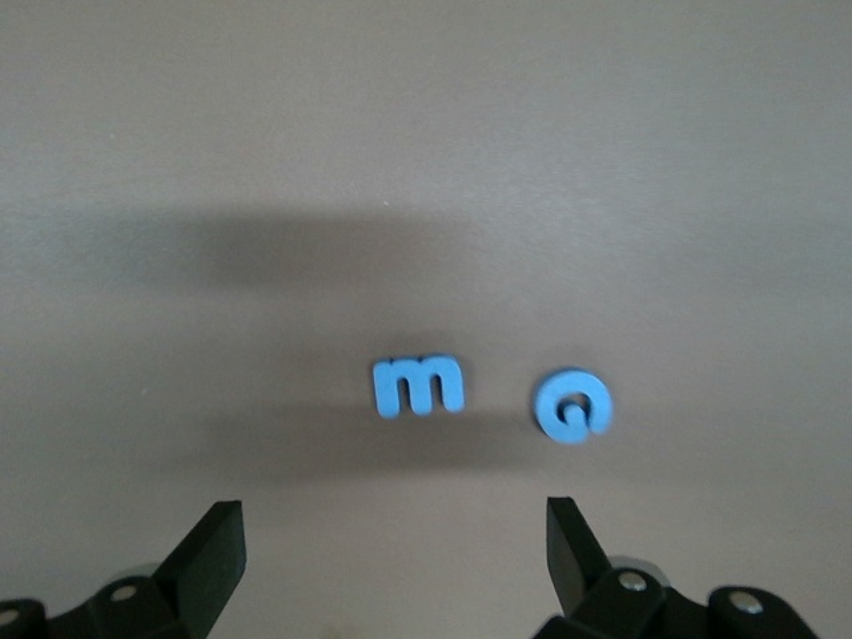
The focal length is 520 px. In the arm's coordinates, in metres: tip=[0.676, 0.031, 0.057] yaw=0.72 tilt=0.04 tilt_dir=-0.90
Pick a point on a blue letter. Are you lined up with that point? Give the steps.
Blue letter: at (418, 372)
Spot straight below the gripper: (403, 437)
Error right in the image: about 0.007 m
Error up in the image: about 0.031 m
Image right, in the arm's axes = (cos(yaw), sin(yaw)) = (cos(0.72), sin(0.72)) = (0.752, 0.659)
Image up, in the arm's axes = (-sin(yaw), cos(yaw)) = (-0.659, 0.752)
Move = error right * image right + error up * image up = 0.007 * (0.752, 0.659) + 0.031 * (-0.659, 0.752) = (-0.015, 0.028) m
Target = tip + move = (0.676, 0.031) + (-0.015, 0.028) = (0.661, 0.059) m
Length of the move = sqrt((-0.015)^2 + 0.028^2) = 0.032 m
Lined up (within 0.02 m)? 0.032 >= 0.02, so no
